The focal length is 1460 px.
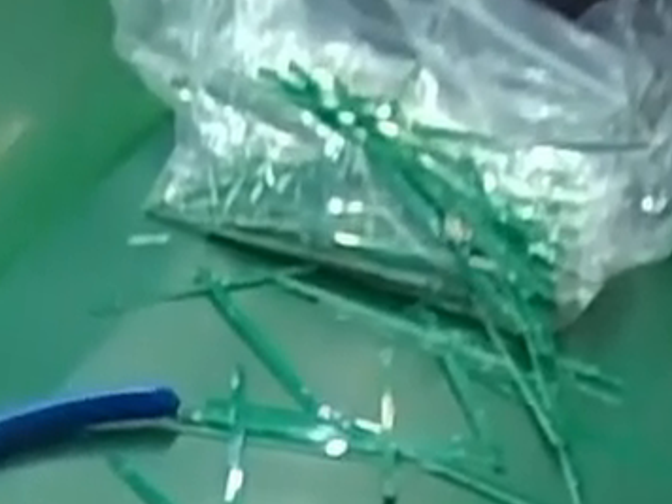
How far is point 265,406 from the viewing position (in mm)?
464

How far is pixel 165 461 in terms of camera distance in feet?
1.420

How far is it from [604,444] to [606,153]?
0.377ft

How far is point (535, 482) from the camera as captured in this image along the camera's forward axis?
1.456 ft

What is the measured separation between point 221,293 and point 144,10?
6.17 inches

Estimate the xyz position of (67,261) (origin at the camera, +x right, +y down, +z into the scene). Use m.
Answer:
(-0.098, 0.003, 0.528)

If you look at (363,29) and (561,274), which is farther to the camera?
(363,29)

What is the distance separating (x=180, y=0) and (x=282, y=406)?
0.214 meters

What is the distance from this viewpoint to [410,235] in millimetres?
523

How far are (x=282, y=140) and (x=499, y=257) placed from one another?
9.7 centimetres

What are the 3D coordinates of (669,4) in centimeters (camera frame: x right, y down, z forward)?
(13.2, -9.8, 59.7)

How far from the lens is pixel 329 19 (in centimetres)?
58.0

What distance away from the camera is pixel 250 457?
442mm

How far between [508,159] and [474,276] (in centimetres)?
5.5

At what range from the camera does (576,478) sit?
17.59 inches

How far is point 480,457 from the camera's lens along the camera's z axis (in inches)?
17.75

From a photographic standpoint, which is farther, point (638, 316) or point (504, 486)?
point (638, 316)

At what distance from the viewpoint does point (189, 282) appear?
1.729 ft

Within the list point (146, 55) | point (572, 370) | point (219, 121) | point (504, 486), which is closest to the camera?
point (504, 486)

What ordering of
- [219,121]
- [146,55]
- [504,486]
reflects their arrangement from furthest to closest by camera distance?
[146,55] > [219,121] > [504,486]

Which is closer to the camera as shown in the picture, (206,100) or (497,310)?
(497,310)

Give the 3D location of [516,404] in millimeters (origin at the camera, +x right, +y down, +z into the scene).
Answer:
(58, 49, 478)

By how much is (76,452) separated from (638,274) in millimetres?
228
